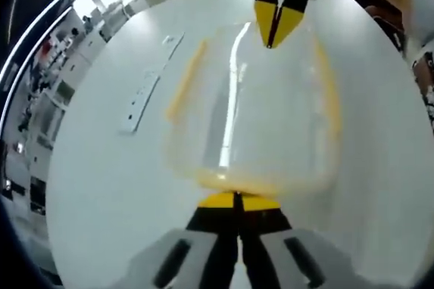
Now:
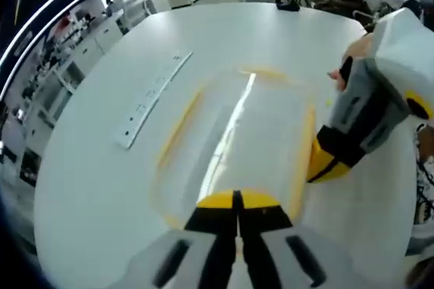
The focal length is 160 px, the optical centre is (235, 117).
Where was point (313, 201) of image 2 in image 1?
[338, 139]
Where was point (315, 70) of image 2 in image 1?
[307, 27]
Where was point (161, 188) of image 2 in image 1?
[176, 159]
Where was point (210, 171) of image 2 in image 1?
[226, 128]
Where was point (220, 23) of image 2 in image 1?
[206, 5]
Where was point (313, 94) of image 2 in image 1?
[311, 46]
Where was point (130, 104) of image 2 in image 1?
[130, 90]
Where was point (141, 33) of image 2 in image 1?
[128, 32]
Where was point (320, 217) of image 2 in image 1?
[349, 154]
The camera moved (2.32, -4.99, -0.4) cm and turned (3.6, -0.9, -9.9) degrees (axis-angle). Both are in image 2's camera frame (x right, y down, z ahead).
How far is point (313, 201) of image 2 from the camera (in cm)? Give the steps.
Match in image 1: (338, 139)
Lens distortion: too large to triangulate
Estimated depth ≈ 16.9 cm
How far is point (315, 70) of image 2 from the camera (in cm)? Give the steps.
Match in image 1: (307, 27)
Lens distortion: too large to triangulate
Estimated depth ≈ 29.6 cm
